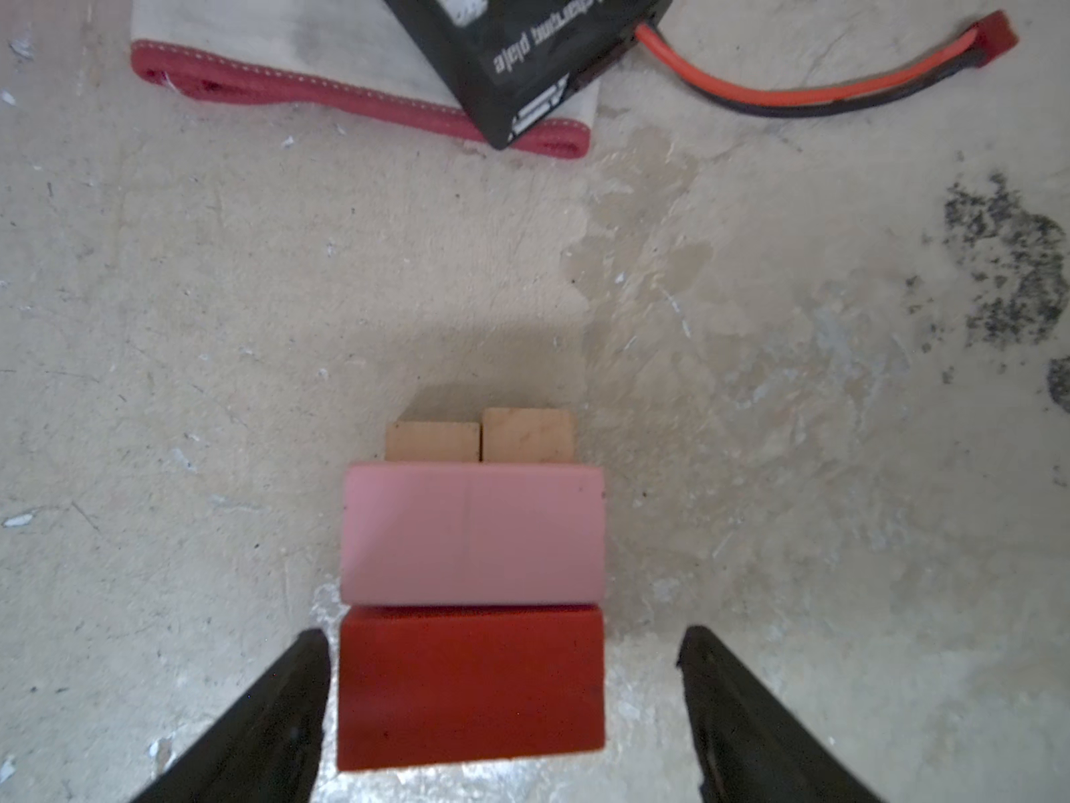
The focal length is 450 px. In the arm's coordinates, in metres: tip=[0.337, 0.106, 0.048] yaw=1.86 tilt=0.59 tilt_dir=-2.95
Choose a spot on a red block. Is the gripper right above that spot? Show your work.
Red block: pixel (461, 684)
Spot straight below the gripper: (496, 648)
Offset right in the image ≈ -0.008 m
Offset up in the image ≈ -0.007 m
Image right, in the arm's axes = (cos(yaw), sin(yaw)) = (cos(1.86), sin(1.86)) = (-0.285, 0.958)
Image up, in the arm's axes = (-sin(yaw), cos(yaw)) = (-0.958, -0.285)
Move = offset right * image right + offset up * image up = -0.008 * (-0.285, 0.958) + (-0.007) * (-0.958, -0.285) = (0.009, -0.006) m
Target = tip + move = (0.337, 0.106) + (0.009, -0.006) = (0.346, 0.100) m
Distance to move = sqrt(0.009^2 + (-0.006)^2) = 0.011 m
Lined up (within 0.02 m)? 0.011 < 0.02, so yes
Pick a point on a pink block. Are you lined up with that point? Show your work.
Pink block: pixel (457, 533)
Spot straight below the gripper: (496, 648)
Offset right in the image ≈ -0.009 m
Offset up in the image ≈ 0.022 m
Image right, in the arm's axes = (cos(yaw), sin(yaw)) = (cos(1.86), sin(1.86)) = (-0.285, 0.958)
Image up, in the arm's axes = (-sin(yaw), cos(yaw)) = (-0.958, -0.285)
Move = offset right * image right + offset up * image up = -0.009 * (-0.285, 0.958) + 0.022 * (-0.958, -0.285) = (-0.019, -0.015) m
Target = tip + move = (0.337, 0.106) + (-0.019, -0.015) = (0.318, 0.091) m
Distance to move = sqrt((-0.019)^2 + (-0.015)^2) = 0.024 m
Lined up (within 0.02 m)? 0.024 >= 0.02, so no
